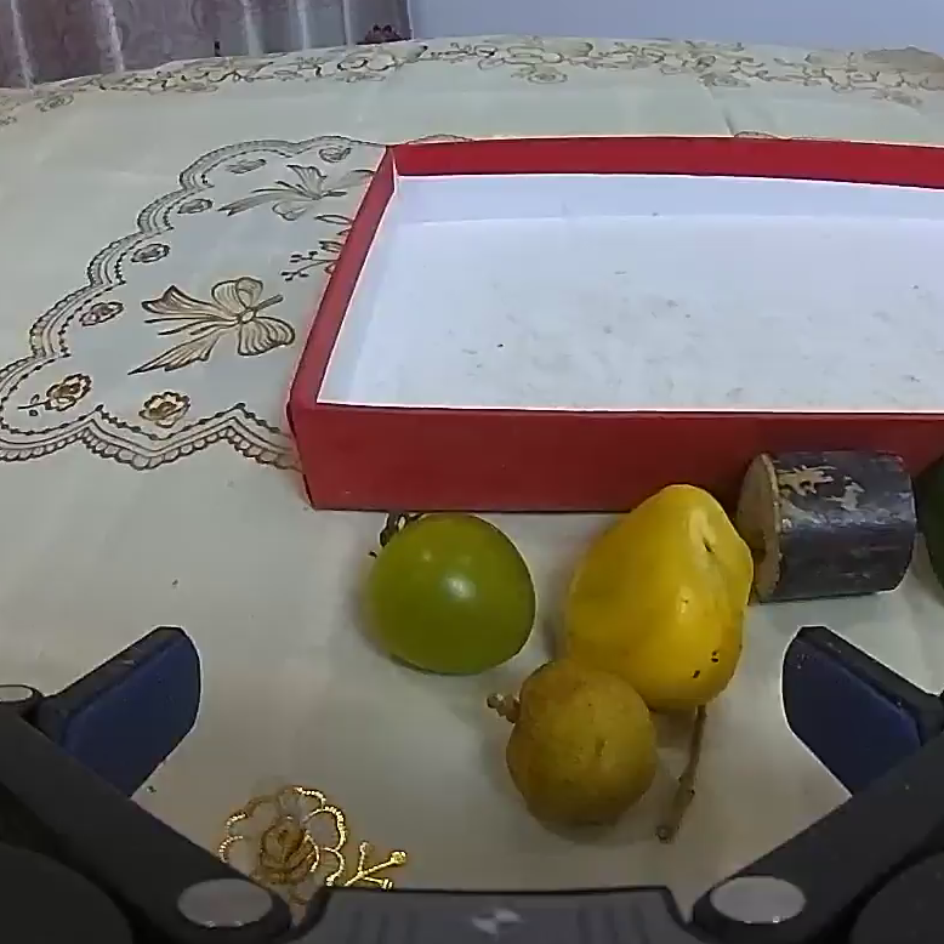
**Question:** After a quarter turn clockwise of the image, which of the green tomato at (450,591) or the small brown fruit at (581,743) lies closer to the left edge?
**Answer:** the small brown fruit

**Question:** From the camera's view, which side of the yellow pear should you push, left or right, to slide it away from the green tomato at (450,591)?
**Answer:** left

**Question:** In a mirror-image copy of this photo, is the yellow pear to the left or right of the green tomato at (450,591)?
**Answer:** left

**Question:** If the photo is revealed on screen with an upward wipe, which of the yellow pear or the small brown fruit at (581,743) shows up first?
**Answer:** the small brown fruit

